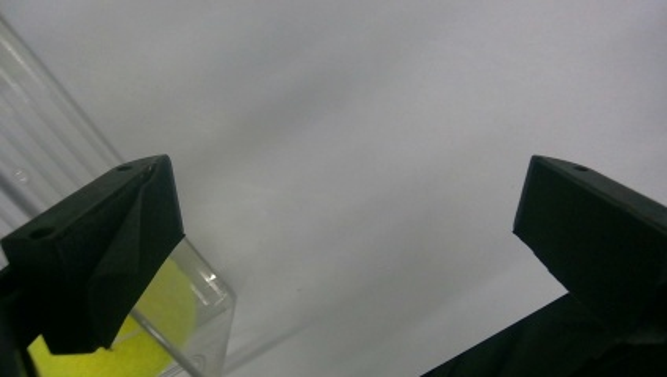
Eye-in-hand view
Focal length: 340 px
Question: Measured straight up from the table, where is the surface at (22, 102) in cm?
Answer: 0.0

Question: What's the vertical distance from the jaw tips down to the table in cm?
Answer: 8.8

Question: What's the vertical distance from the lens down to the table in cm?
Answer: 19.1

